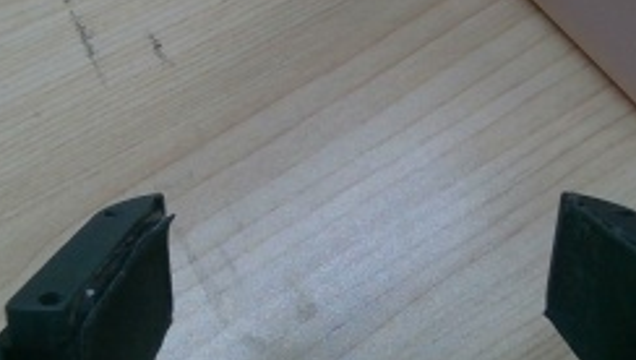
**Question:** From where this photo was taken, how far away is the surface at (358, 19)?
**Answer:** Depth: 18.8 cm.

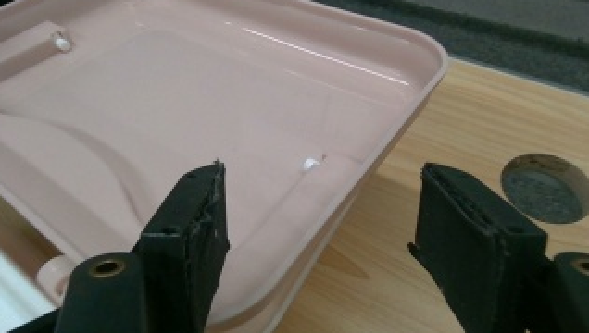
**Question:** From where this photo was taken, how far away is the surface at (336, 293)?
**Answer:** Depth: 21.4 cm.

